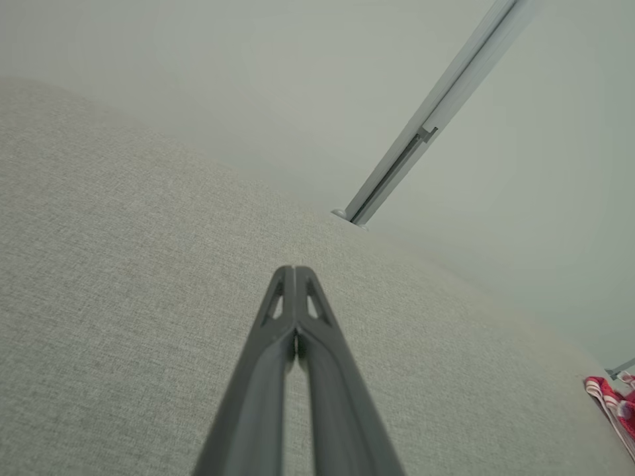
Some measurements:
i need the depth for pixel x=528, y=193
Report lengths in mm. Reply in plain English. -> 759 mm or so.
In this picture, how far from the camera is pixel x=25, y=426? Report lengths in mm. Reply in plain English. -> Roughly 132 mm from the viewpoint.
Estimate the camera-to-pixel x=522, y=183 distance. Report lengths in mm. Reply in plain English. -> Somewhere near 747 mm.
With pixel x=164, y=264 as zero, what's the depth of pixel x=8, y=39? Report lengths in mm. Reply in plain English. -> 381 mm, approximately.
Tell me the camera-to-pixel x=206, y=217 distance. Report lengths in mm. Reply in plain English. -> Roughly 301 mm from the viewpoint.
